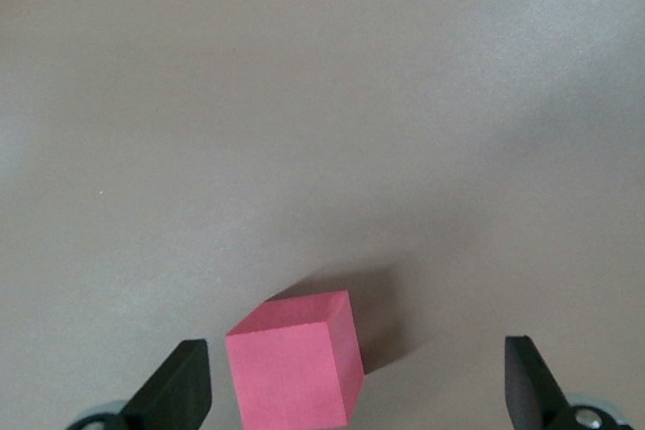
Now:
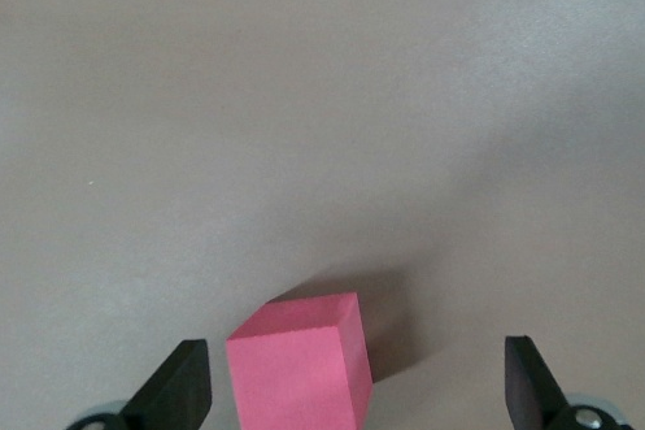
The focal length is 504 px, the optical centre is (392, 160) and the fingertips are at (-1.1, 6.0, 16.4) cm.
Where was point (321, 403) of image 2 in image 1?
[313, 393]
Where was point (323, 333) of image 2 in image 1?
[315, 328]
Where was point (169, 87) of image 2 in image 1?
[169, 103]
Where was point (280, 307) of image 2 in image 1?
[277, 305]
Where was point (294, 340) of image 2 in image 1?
[288, 336]
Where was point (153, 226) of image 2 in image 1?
[159, 232]
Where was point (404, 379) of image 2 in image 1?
[396, 370]
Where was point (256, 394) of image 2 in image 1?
[254, 385]
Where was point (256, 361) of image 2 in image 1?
[253, 356]
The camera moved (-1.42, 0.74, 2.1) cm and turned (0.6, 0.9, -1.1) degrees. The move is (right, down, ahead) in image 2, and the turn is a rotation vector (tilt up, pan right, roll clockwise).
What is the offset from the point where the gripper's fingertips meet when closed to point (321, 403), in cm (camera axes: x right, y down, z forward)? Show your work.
In image 1: (313, 393)
Lens distortion: small
Without the rotation = (313, 393) rotated by (-0.6, -0.9, 1.1) degrees = (300, 398)
Disparity in x = 300 - 321 = -21 px
Pixels from centre = 300 - 392 = -92 px
Depth = (focal length · move right - pixels from centre · move ahead) / disparity = (504 · (-1.42) - (-92) · 2.1) / (-21) = (-715.68 - (-193.2)) / (-21) = -522.48 / (-21) = 24.9 cm
Right of the camera = (x - centre x) · depth / focal length = (321 - 392) · 24.9 / 504 = -3.5 cm
Down from the camera = (y - centre y) · depth / focal length = (403 - 160) · 24.9 / 504 = 12.0 cm
Offset = (right, down, depth) - fingertips = (-3.5, 12.0, 24.9) - (-1.1, 6.0, 16.4) = (-2.4, 6.0, 8.5) cm
Would closing now pinch that exact spot? no
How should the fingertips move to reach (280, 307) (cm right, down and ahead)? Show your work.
In image 1: (277, 305)
Lens distortion: small
Without the rotation = (277, 305) rotated by (-0.6, -0.9, 1.1) degrees = (265, 309)
Disparity in x = 265 - 280 = -15 px
Pixels from centre = 265 - 392 = -127 px
Depth = (focal length · move right - pixels from centre · move ahead) / disparity = (504 · (-1.42) - (-127) · 2.1) / (-15) = (-715.68 - (-266.7)) / (-15) = -448.98 / (-15) = 29.9 cm
Right of the camera = (x - centre x) · depth / focal length = (280 - 392) · 29.9 / 504 = -6.6 cm
Down from the camera = (y - centre y) · depth / focal length = (307 - 160) · 29.9 / 504 = 8.7 cm
Offset = (right, down, depth) - fingertips = (-6.6, 8.7, 29.9) - (-1.1, 6.0, 16.4) = (-5.5, 2.7, 13.5) cm
Would closing now pinch that exact spot? no
